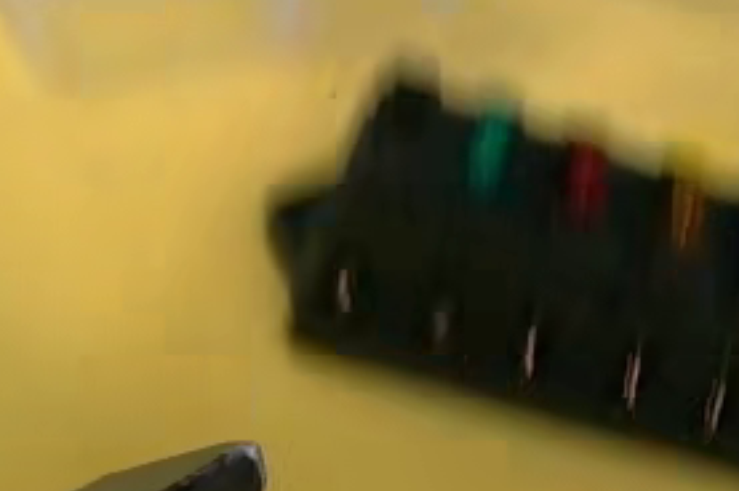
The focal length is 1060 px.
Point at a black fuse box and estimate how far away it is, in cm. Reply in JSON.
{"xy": [556, 276], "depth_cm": 20.1}
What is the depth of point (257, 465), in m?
0.11
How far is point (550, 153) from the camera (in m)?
0.22
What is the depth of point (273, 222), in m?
0.22
